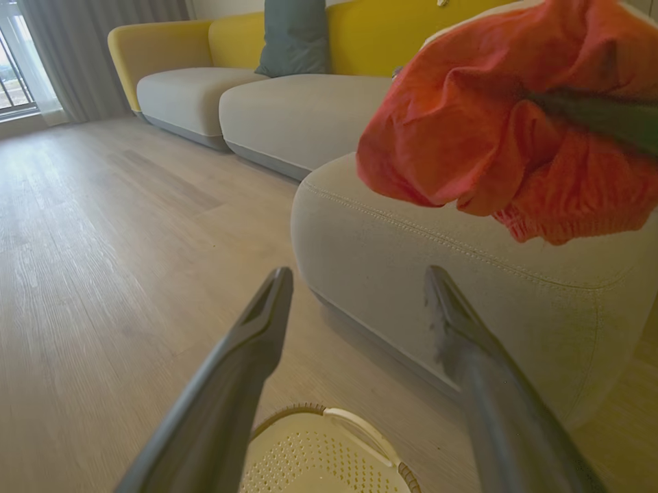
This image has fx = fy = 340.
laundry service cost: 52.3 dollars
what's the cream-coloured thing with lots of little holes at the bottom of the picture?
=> it's a plastic basket with a handle.
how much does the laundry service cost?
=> 52.3 dollars
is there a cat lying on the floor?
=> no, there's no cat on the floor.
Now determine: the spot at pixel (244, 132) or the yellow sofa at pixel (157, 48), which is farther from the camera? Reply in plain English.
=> The yellow sofa at pixel (157, 48) is farther.
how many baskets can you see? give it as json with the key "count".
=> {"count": 1}
